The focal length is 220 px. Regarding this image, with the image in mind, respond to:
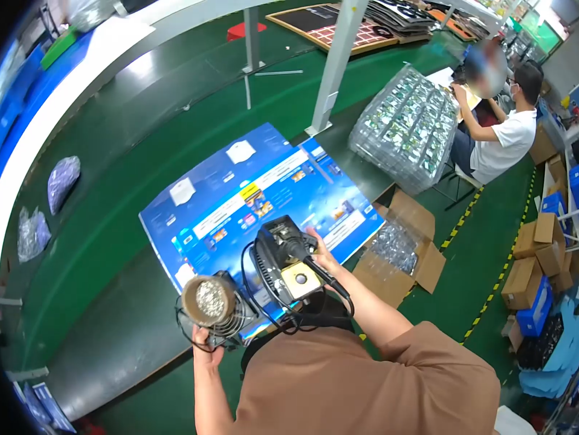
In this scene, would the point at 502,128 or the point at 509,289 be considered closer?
the point at 502,128

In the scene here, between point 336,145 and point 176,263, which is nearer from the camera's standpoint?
point 176,263

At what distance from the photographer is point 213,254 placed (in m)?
0.617

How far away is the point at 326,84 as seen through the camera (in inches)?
20.39

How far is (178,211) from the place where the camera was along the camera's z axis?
0.639 metres

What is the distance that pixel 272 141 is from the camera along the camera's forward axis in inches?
27.63

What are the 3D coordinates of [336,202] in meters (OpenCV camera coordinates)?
(0.145, -0.047, 0.682)

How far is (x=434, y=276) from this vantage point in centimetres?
128.7

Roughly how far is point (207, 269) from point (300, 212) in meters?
0.320

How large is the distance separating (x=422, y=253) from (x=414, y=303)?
1.123ft

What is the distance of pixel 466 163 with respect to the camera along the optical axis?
0.984 m

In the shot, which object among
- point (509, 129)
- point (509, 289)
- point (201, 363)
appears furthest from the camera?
point (509, 289)

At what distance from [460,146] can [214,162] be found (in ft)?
4.247

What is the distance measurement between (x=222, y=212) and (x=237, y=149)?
8.47 inches

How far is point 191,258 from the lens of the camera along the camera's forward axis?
0.608 metres

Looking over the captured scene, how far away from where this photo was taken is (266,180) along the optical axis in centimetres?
67.0

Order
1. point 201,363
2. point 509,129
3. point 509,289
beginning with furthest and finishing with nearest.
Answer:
point 509,289 → point 509,129 → point 201,363

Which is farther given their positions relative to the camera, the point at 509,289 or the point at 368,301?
the point at 509,289

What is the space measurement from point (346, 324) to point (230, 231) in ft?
1.322

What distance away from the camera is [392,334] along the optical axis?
1.168 feet

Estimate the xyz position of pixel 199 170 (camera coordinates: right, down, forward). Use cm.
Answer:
(-29.9, -15.1, 68.3)

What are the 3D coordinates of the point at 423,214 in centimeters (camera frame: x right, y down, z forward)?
(88.3, -1.7, 129.6)

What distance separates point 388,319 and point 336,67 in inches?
22.84
